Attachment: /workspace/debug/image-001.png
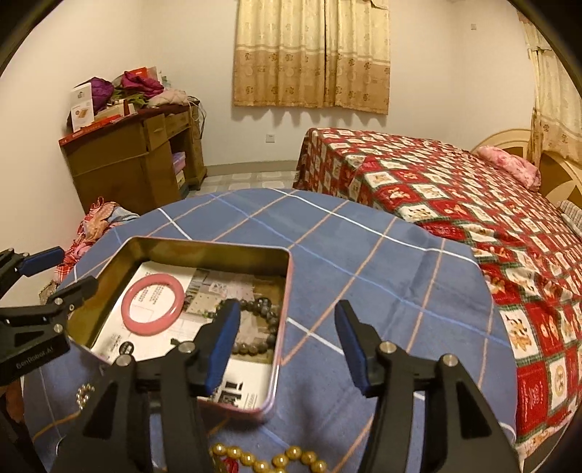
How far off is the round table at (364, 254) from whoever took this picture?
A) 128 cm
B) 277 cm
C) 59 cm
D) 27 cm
D
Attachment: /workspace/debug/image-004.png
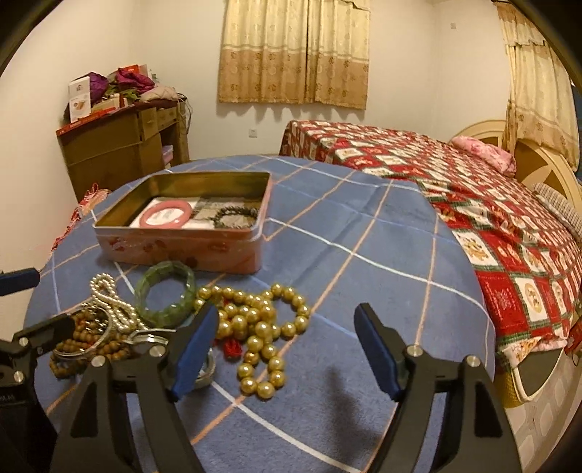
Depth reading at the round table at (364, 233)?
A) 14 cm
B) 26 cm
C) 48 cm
B
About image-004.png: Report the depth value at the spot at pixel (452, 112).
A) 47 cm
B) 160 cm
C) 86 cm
B
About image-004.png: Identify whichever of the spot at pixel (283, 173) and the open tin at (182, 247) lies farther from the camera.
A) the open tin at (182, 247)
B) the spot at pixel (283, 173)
B
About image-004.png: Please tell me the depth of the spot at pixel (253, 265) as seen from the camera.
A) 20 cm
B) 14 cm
A
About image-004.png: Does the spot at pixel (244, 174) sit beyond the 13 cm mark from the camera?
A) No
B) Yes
B
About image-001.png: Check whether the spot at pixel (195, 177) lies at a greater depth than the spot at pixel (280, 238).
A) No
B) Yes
B
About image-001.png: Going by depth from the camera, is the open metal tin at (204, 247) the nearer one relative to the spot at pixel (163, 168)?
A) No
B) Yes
B
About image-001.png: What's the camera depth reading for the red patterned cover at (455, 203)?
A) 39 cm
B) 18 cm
A
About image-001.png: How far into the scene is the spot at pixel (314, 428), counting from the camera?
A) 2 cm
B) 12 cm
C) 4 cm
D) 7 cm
B
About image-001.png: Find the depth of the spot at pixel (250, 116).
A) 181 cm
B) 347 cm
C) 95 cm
A
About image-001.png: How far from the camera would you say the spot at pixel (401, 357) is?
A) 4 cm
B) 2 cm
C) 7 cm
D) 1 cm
C
